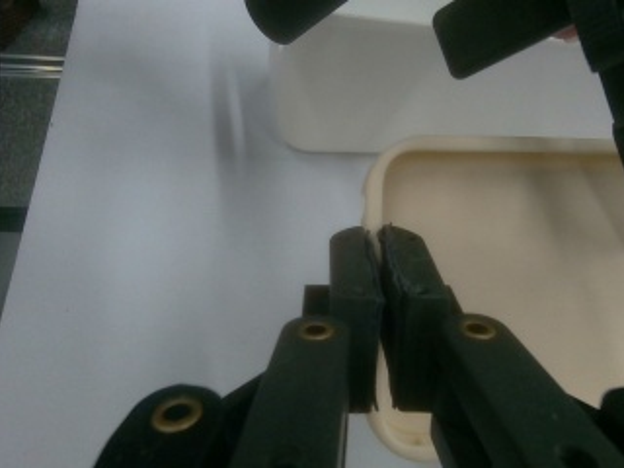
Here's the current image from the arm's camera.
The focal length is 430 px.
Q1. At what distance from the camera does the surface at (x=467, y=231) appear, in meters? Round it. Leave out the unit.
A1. 0.10

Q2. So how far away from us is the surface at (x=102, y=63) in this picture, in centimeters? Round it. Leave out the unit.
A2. 27

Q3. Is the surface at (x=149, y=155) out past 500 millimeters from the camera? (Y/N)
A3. N.

